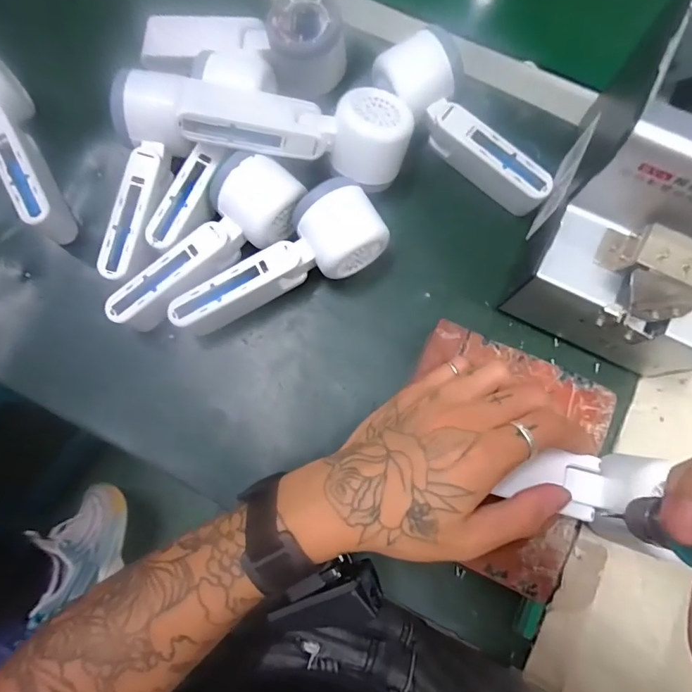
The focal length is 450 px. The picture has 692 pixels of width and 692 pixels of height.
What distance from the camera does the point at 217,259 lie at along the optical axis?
0.335 meters

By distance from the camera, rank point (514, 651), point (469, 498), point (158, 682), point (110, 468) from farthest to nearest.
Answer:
point (110, 468), point (514, 651), point (158, 682), point (469, 498)

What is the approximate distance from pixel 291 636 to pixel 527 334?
13.40 inches

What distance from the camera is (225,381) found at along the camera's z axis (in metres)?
0.353

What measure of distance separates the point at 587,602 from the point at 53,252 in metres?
0.471

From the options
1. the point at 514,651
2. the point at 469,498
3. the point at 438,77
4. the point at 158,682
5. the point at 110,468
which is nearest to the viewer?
the point at 469,498

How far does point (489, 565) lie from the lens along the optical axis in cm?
28.3

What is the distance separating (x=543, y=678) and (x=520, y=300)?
0.264 meters

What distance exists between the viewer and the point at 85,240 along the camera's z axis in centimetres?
37.3

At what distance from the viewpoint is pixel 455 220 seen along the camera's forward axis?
378 mm

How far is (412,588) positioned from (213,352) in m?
0.228

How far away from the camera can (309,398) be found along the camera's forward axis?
13.51 inches

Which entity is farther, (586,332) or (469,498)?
(586,332)

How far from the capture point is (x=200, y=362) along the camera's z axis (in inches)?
14.03

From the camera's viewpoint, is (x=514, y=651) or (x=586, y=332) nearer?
(x=514, y=651)

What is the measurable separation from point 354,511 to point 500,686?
0.313 m

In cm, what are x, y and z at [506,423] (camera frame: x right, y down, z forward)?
(8.8, 4.3, 24.9)

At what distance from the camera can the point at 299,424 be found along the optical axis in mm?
339

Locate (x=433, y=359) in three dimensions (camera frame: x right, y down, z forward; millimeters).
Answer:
(60, 9, 311)

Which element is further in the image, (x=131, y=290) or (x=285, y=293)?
(x=285, y=293)

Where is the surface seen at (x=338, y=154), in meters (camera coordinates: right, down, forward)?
(-0.005, -0.142, 0.337)

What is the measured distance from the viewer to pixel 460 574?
1.038ft

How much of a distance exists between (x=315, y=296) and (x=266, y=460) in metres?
0.132
